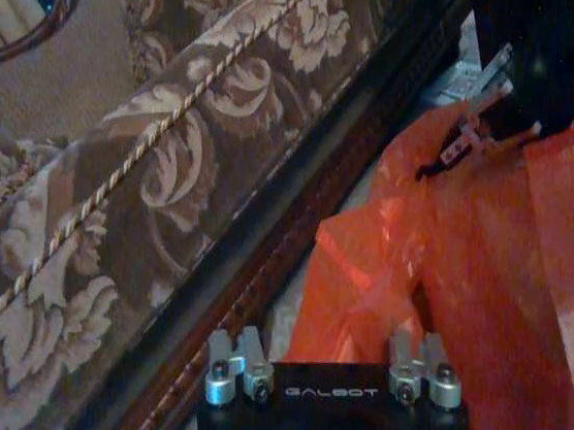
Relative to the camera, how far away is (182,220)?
536 mm

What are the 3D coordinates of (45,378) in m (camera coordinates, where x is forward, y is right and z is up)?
(0.442, -0.306, -0.157)

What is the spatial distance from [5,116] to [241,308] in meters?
0.98

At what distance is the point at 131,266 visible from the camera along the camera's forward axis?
0.50 meters

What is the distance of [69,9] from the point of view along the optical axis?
1.29 meters

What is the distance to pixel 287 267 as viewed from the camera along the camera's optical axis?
29.89 inches

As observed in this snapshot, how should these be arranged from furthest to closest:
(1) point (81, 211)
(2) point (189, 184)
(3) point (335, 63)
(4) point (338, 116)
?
(4) point (338, 116) → (3) point (335, 63) → (2) point (189, 184) → (1) point (81, 211)

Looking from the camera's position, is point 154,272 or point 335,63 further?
point 335,63

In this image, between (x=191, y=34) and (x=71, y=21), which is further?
(x=71, y=21)

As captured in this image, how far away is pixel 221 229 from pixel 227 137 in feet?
0.39

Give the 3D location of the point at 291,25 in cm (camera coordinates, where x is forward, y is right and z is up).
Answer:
(65.6, 1.0, 27.8)

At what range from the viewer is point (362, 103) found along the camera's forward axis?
0.90 m

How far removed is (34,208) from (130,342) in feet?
0.62

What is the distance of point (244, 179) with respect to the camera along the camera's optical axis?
592 mm

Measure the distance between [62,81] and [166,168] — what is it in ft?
3.08

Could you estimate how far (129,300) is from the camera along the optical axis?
0.49 meters

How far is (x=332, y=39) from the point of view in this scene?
70.3 cm

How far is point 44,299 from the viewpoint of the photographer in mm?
445

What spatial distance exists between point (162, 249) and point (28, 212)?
0.565ft

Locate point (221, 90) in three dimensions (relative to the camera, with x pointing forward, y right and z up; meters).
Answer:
(0.578, -0.111, 0.159)

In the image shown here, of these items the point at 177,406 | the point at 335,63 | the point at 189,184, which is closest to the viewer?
the point at 189,184

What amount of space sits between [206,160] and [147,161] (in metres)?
0.09

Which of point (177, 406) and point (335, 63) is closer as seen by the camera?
point (177, 406)
